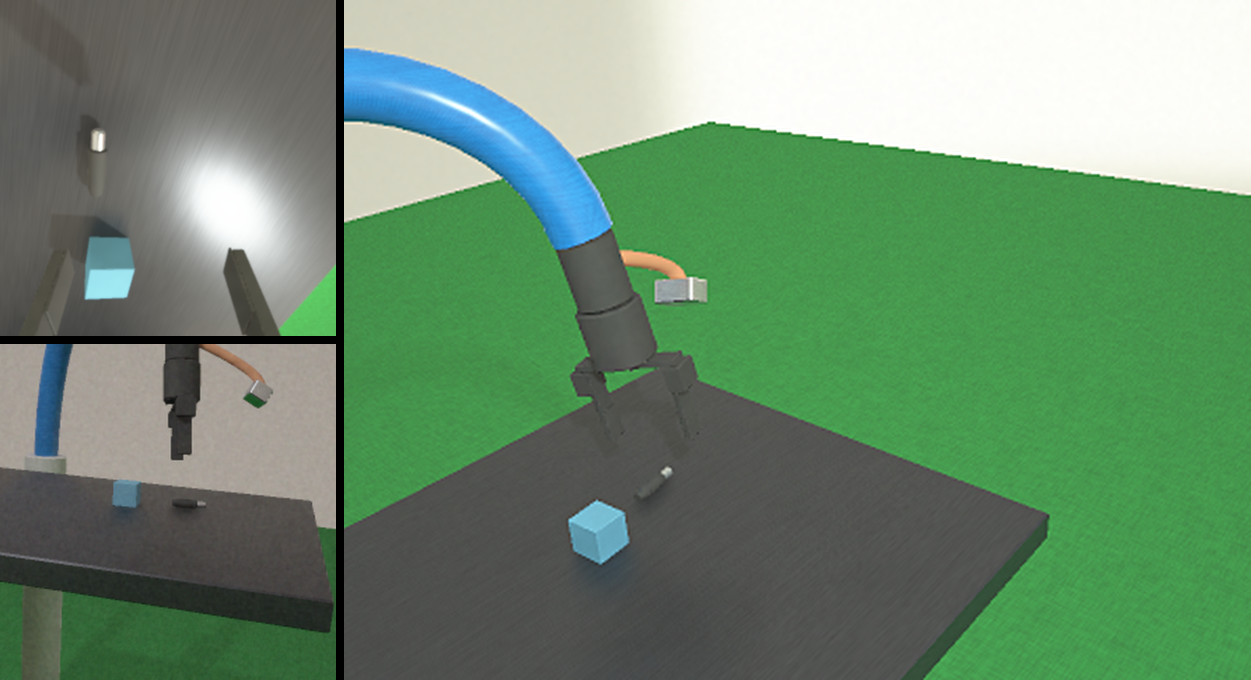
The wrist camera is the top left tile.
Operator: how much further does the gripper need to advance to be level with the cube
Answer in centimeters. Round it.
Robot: 4 centimetres.
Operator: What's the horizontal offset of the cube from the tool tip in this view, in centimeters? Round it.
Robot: 3 centimetres to the left.
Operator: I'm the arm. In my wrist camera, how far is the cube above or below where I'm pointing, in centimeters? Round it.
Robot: 6 centimetres down.
